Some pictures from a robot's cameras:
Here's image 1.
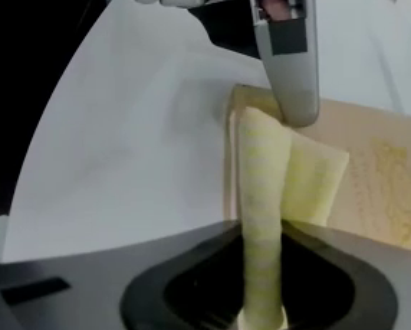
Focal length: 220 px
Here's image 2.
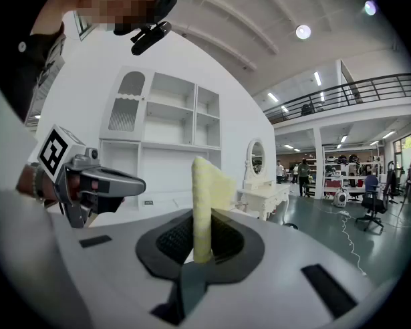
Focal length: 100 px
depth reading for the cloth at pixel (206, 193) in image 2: 9.0 centimetres
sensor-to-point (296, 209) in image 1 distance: 11.1 centimetres
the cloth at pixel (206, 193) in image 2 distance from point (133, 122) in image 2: 76.1 centimetres
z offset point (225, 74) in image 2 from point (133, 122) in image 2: 79.6 centimetres
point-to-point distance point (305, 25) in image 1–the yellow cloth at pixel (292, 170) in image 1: 7.5 centimetres
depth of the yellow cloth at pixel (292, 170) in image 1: 10.8 centimetres
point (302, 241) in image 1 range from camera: 8.5 centimetres
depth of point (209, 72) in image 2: 119.3 centimetres
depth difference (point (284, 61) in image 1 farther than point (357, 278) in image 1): 4.3 centimetres
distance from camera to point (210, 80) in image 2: 119.4 centimetres
